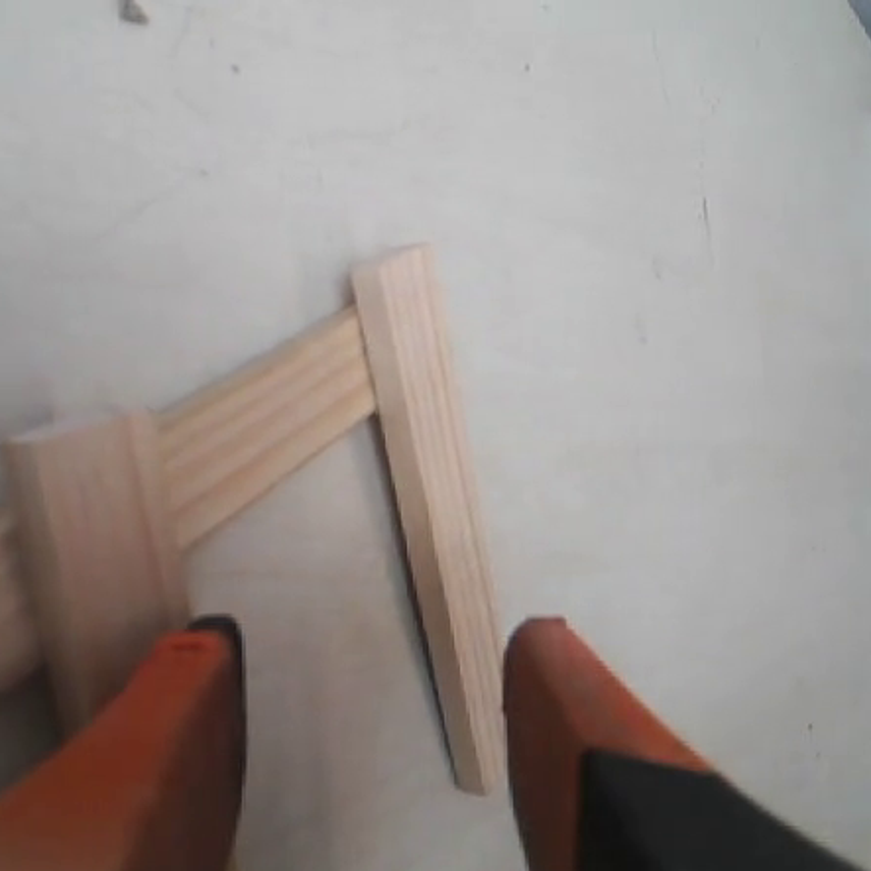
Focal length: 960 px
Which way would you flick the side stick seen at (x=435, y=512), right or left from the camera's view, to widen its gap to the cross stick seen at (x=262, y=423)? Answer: right
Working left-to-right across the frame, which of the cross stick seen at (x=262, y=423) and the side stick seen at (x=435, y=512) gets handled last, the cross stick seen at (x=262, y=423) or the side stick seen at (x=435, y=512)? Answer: the side stick
